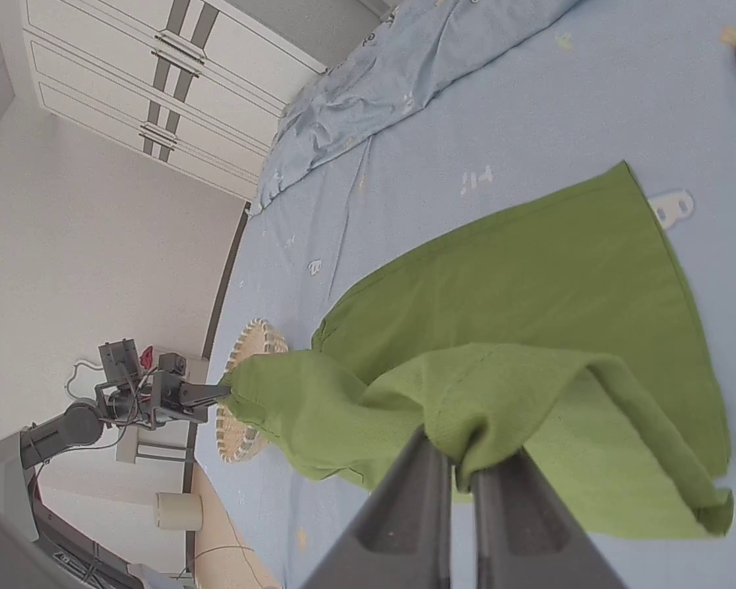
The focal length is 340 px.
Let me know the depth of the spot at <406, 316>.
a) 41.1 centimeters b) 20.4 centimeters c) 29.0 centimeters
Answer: a
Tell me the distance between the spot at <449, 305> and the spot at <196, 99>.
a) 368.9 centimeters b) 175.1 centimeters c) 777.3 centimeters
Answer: b
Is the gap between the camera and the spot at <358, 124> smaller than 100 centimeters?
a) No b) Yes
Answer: b
